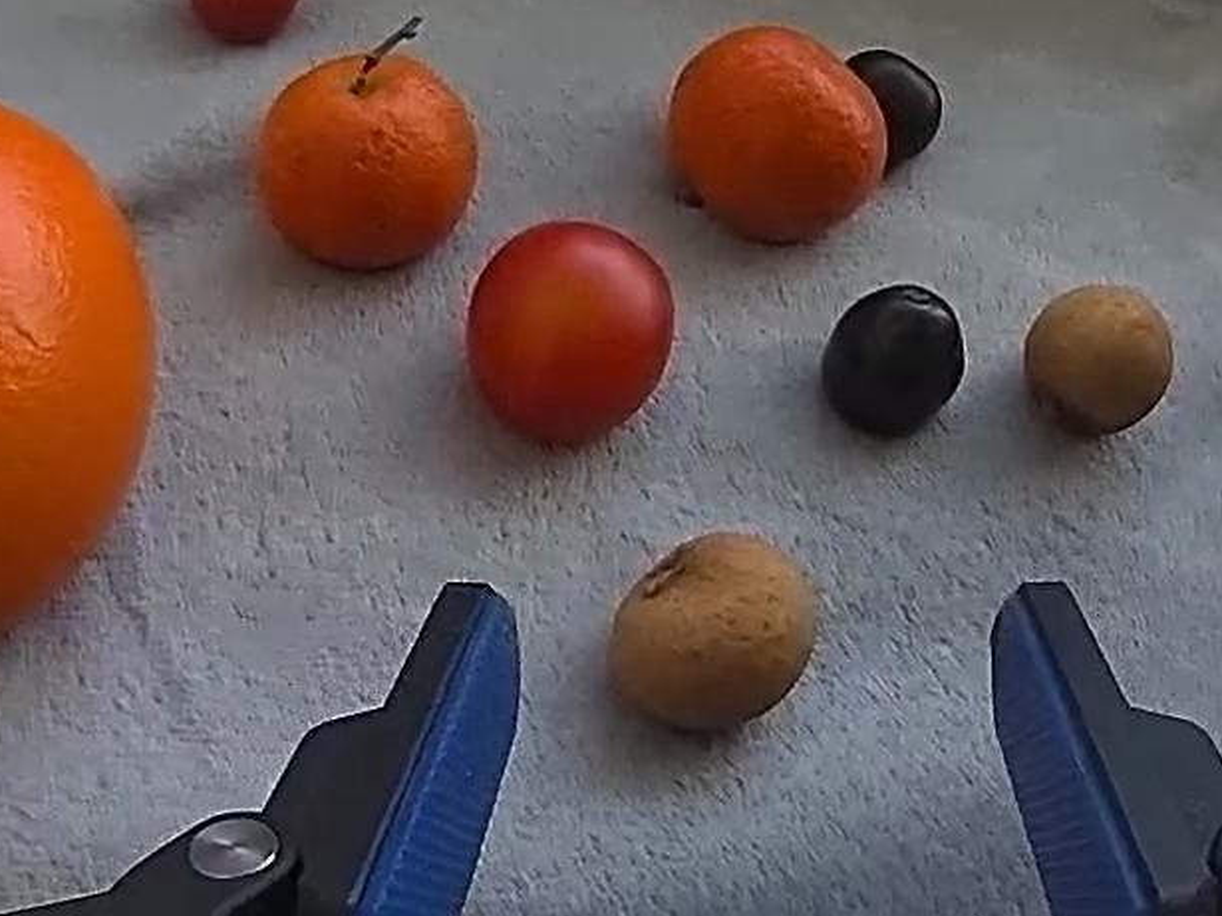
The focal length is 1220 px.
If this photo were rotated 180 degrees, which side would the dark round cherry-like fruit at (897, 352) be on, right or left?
left
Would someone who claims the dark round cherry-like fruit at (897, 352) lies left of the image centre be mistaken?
yes
